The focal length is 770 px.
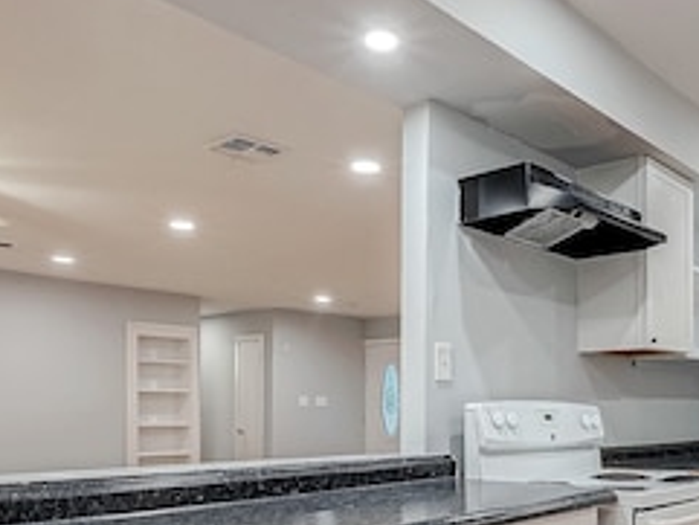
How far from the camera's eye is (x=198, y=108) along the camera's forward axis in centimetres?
353

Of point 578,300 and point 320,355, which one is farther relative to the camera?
point 320,355

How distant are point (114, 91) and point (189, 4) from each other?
4.53 feet

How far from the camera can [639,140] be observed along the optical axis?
9.19 feet

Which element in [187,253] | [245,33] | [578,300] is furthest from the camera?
[187,253]

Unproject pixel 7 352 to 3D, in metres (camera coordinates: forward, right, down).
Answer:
(7.53, -2.93, 0.87)

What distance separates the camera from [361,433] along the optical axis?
10385 mm

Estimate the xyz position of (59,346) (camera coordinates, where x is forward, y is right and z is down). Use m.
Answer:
(7.84, -2.61, 0.86)

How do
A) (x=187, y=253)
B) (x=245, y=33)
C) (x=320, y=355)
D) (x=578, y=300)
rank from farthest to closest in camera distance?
(x=320, y=355)
(x=187, y=253)
(x=578, y=300)
(x=245, y=33)

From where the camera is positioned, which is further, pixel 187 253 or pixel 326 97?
pixel 187 253

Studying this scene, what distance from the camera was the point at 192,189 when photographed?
4768mm

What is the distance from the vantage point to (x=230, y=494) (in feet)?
6.17

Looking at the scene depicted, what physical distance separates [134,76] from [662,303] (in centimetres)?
222

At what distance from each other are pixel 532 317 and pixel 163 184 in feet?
8.38

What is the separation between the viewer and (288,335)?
9759mm

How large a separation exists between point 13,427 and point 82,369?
2.60ft

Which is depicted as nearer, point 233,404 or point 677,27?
point 677,27

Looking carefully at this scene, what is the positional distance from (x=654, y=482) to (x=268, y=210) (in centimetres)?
340

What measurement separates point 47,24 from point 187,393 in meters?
6.28

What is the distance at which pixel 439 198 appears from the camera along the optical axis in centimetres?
256

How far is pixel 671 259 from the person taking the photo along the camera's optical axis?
295cm

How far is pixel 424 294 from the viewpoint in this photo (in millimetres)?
2461

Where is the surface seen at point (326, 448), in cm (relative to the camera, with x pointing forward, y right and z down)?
(989, -23, 243)
